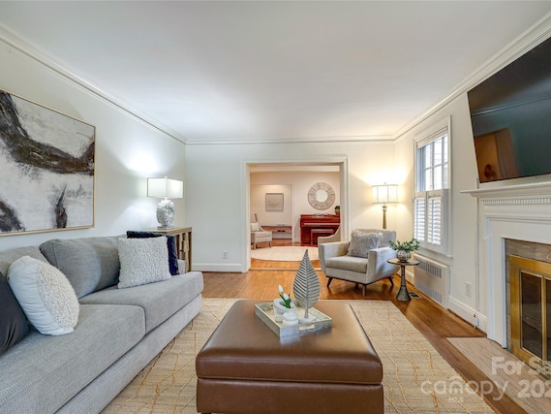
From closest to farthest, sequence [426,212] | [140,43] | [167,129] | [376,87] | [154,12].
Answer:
[154,12] → [140,43] → [376,87] → [426,212] → [167,129]

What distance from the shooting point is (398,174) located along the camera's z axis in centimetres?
474

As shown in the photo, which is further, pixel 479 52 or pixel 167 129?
pixel 167 129

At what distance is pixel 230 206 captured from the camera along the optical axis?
5149mm

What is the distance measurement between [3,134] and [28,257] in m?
0.96

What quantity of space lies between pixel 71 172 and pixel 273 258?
4.57m

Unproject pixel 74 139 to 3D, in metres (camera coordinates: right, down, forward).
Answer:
(-1.85, -0.62, 2.65)

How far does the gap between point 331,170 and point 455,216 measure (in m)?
6.36

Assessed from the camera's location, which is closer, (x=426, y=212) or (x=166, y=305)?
(x=166, y=305)

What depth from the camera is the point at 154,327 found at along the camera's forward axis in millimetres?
2174

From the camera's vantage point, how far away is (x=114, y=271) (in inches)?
101

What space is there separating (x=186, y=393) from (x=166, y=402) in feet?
0.43

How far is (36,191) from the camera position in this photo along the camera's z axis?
227 centimetres

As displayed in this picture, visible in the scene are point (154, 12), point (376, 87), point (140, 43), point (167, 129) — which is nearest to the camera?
point (154, 12)

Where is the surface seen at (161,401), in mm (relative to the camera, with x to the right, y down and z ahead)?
(-684, 1168, 1723)

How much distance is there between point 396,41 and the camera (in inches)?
83.2

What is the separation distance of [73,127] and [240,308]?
2.23 meters

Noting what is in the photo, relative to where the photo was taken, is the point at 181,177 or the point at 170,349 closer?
the point at 170,349

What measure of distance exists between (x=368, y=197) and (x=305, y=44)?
10.7ft

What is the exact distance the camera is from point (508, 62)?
222 centimetres

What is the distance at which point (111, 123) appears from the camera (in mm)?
3226

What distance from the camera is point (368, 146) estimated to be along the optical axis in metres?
4.89

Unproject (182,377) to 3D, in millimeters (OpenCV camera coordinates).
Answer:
(-638, 1173, 1973)
